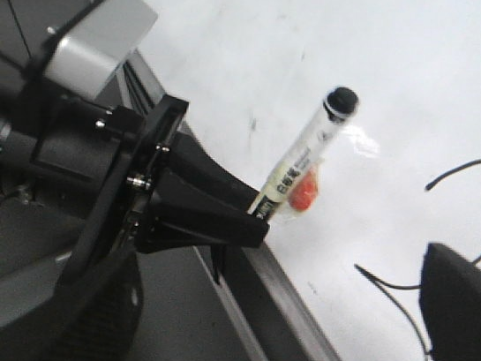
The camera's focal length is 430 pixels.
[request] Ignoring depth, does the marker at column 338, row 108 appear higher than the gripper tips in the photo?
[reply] Yes.
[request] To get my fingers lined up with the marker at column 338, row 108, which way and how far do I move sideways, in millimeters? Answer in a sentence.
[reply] With respect to the gripper tips, the lateral displacement of the marker at column 338, row 108 is 24 millimeters right.
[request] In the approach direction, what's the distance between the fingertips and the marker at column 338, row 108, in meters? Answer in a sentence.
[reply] Depth-wise, along the approach, the marker at column 338, row 108 lies in front of the fingers by 0.092 meters.
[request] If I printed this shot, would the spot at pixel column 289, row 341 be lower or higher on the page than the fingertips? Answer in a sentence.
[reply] The spot at pixel column 289, row 341 is lower in the shot.
